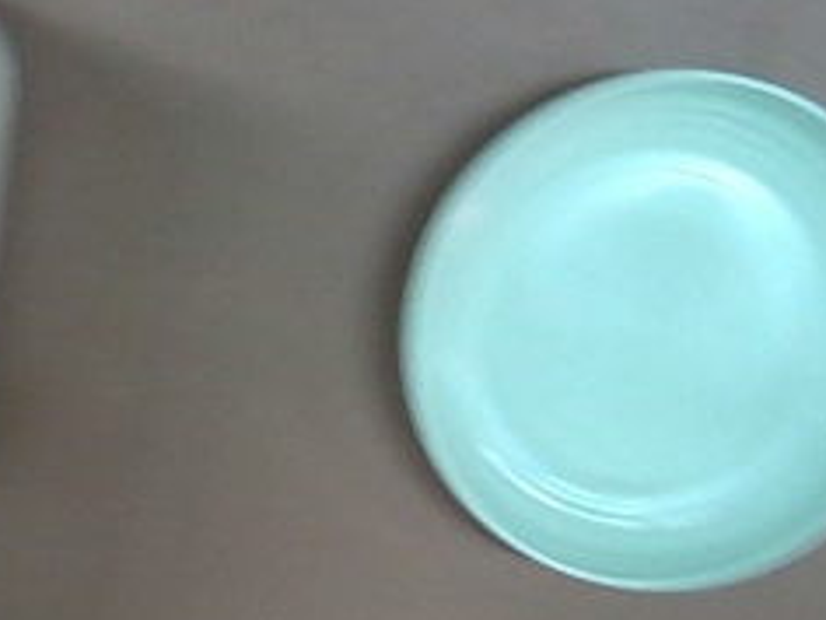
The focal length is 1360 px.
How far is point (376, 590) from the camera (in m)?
0.545
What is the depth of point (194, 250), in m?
0.519
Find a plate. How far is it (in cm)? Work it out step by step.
Position in the image: (670, 306)
Endpoints: (672, 71), (672, 586)
Apparent size = 586 - 71 = 515 px
True size ≈ 19.9 cm
Depth = focal length * true size / apparent size = 1360 * 19.9 / 515 = 52.6 cm
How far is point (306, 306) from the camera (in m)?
0.524
